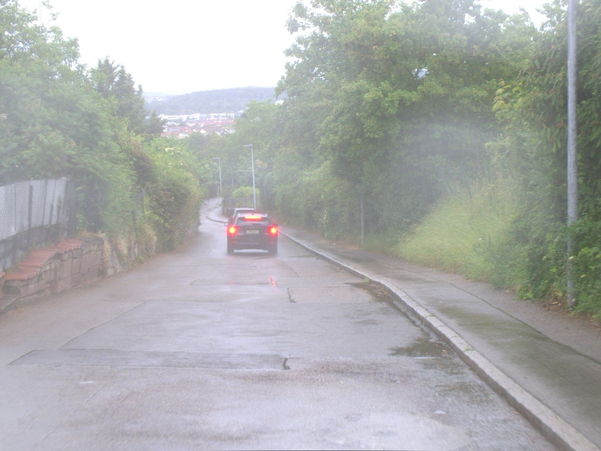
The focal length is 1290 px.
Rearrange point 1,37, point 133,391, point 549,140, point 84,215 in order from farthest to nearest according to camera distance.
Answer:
point 1,37 > point 84,215 > point 549,140 > point 133,391

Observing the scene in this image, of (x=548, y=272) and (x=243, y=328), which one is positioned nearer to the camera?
(x=243, y=328)

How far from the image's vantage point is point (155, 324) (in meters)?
16.5

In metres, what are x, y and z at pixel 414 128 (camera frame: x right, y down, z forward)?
(2.97, -2.50, 33.51)

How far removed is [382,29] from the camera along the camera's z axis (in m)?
35.0

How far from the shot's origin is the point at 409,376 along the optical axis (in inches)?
462

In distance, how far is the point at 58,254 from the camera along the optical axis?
21202mm

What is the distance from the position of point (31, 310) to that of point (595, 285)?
26.8 ft

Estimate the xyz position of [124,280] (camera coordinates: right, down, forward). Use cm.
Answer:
(-362, 111, 2642)

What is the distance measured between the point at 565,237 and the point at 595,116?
7.06 ft

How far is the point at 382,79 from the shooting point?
35.3 m

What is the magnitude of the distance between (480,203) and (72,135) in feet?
29.6

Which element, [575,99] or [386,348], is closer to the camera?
[386,348]

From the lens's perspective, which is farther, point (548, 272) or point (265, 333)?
point (548, 272)

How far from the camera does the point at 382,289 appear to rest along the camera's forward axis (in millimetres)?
24532

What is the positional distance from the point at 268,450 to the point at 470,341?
584 cm

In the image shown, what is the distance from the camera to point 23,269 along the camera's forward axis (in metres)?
19.9

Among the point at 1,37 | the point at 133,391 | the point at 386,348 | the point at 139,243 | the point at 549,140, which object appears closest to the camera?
the point at 133,391

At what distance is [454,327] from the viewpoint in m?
15.0

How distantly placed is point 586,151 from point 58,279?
30.7 ft

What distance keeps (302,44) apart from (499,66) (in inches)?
392

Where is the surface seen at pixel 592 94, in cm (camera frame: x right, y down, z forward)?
(356, -159, 1568)

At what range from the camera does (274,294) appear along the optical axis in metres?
23.0
